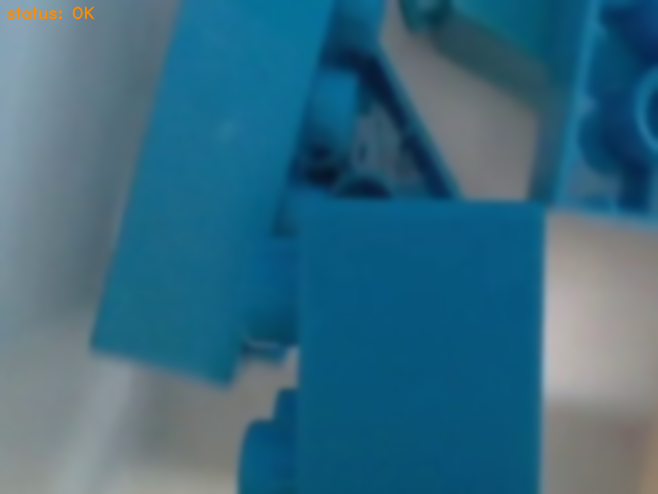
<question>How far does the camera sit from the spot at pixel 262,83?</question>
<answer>10.6 cm</answer>
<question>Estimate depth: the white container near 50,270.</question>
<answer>10.5 cm</answer>
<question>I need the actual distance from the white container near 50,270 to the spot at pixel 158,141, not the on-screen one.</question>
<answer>2.1 cm</answer>
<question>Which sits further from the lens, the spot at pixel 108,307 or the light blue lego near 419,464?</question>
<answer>the spot at pixel 108,307</answer>
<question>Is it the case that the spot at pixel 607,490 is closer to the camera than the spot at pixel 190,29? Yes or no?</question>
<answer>no</answer>
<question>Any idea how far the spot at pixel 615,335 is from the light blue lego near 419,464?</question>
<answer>10.6 cm</answer>
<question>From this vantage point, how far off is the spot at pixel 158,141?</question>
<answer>10.7 cm</answer>
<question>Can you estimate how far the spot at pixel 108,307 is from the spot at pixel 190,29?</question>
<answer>3.6 cm</answer>
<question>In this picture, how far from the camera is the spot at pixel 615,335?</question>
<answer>16.1 cm</answer>
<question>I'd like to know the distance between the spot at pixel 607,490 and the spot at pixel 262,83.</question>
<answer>10.8 cm</answer>
